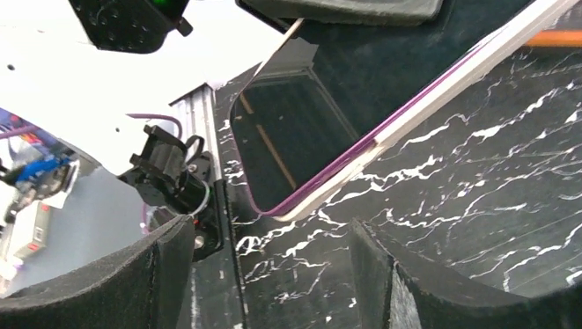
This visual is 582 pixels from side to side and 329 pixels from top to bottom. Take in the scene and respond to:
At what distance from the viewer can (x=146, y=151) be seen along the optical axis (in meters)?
0.485

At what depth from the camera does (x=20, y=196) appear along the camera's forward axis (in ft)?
2.845

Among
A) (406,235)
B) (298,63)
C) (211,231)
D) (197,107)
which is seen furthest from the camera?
(197,107)

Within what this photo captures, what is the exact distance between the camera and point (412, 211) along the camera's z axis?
42.6 cm

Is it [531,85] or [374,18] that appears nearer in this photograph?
[374,18]

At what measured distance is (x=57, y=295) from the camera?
70 mm

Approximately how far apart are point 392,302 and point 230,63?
0.721 meters

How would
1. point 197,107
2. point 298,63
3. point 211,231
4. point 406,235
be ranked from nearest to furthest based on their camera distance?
point 298,63, point 406,235, point 211,231, point 197,107

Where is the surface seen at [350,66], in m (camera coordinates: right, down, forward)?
(0.023, -0.038, 0.151)

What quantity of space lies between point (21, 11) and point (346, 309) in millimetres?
394

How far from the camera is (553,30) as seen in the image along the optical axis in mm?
463

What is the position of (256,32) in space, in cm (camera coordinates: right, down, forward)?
(-6.4, -24.6, 72.2)

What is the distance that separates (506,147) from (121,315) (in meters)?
0.435

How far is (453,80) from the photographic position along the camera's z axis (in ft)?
0.401

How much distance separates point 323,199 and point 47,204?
837mm

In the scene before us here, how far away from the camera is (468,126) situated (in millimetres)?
454

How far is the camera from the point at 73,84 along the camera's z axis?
0.440 meters

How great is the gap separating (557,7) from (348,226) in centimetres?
36.2

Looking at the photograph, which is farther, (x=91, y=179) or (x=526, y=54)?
(x=91, y=179)

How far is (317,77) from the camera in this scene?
0.162m

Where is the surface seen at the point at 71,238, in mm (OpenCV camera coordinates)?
(-416, 141, 712)

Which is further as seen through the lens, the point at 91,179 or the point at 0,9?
the point at 91,179

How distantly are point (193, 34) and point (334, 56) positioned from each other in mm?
604
